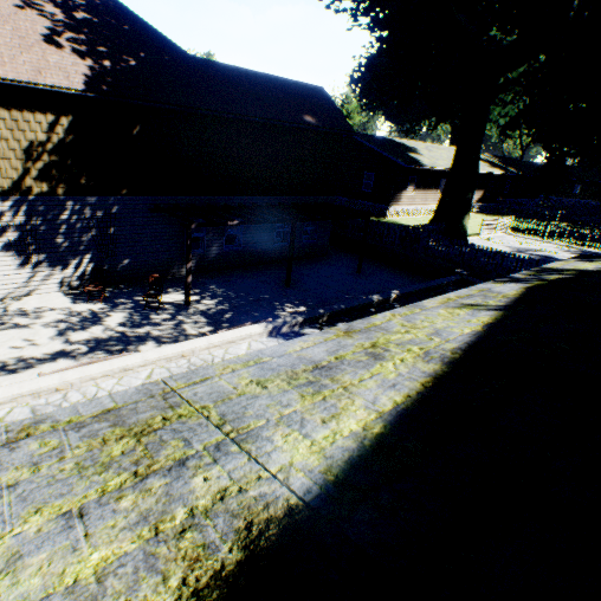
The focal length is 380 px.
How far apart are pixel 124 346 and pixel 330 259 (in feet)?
44.9

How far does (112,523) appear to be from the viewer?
4.93ft

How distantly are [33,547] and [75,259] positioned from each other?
47.0 ft

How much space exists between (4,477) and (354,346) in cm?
258

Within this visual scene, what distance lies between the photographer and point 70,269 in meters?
13.4

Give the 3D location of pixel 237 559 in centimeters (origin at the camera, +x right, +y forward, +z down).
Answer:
(-23, 137, 91)

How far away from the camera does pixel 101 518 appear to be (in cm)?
152

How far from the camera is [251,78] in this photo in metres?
17.6

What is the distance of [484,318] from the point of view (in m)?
4.24

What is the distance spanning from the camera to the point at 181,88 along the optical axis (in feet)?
46.9

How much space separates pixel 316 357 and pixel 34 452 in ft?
6.56

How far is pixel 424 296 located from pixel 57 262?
44.4 ft

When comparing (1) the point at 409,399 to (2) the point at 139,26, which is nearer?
(1) the point at 409,399

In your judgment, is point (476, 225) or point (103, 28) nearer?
point (103, 28)

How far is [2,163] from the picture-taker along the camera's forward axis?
11.0m

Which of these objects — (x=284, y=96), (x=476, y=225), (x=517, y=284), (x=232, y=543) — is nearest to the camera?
(x=232, y=543)

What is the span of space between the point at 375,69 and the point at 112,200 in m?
24.0

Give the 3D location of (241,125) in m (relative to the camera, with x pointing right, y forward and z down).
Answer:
(-2.57, 15.97, -7.63)

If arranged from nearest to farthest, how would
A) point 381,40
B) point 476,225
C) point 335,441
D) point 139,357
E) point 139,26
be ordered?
point 335,441 → point 139,357 → point 139,26 → point 381,40 → point 476,225

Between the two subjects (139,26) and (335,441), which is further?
(139,26)

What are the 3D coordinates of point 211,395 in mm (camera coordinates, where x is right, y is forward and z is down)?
(-605, 2541, 634)

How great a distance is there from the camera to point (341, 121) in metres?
20.0

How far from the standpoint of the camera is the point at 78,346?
10275mm
